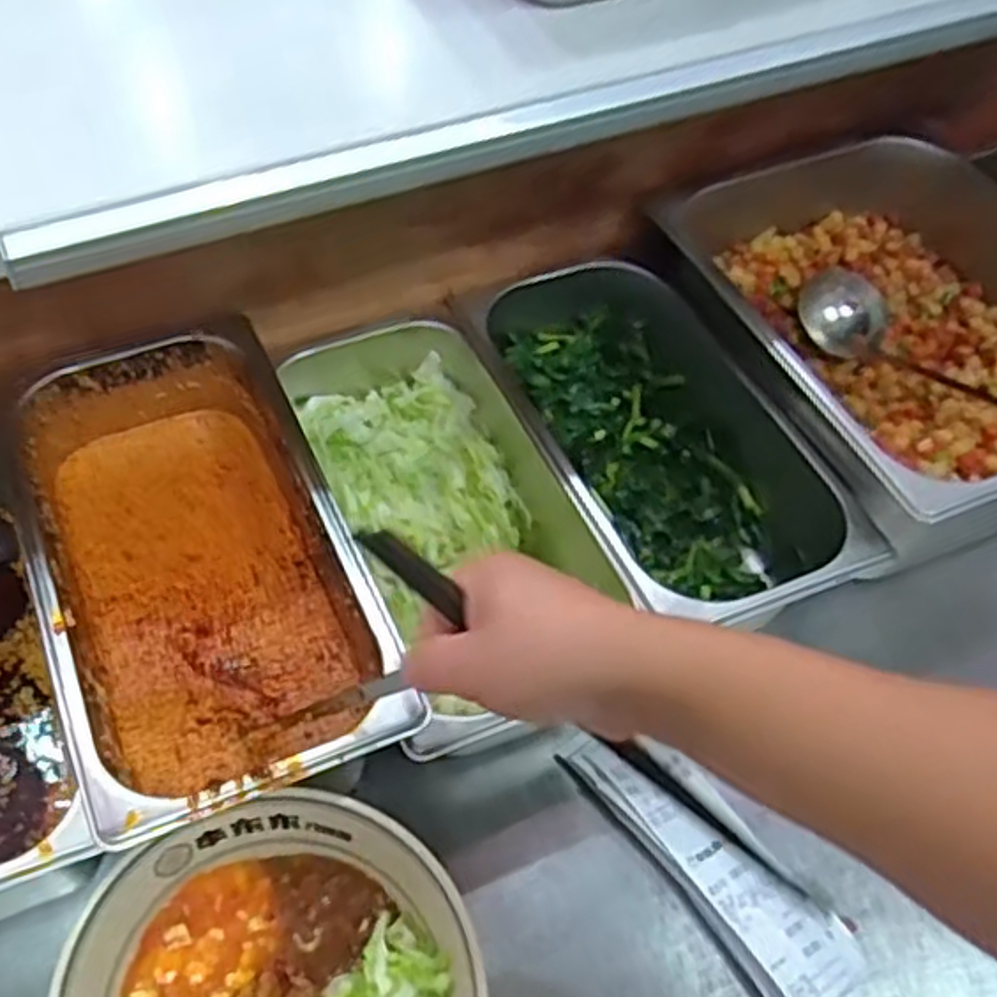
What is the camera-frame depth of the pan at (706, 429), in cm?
72.6
